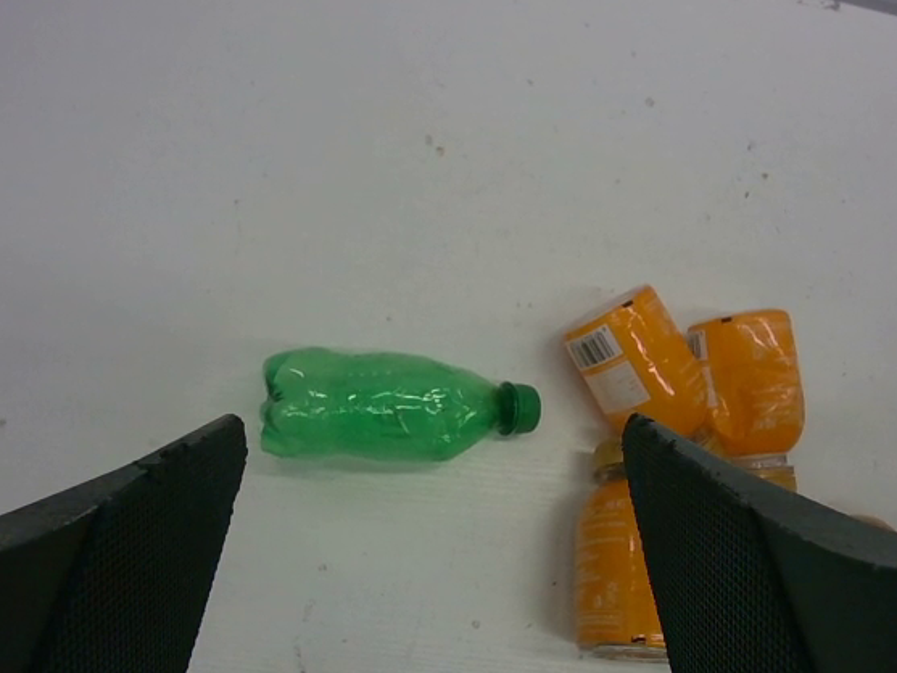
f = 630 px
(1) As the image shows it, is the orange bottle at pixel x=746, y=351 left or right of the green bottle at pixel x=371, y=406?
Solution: Right.
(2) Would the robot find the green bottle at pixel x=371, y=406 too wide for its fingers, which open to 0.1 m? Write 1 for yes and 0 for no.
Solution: 0
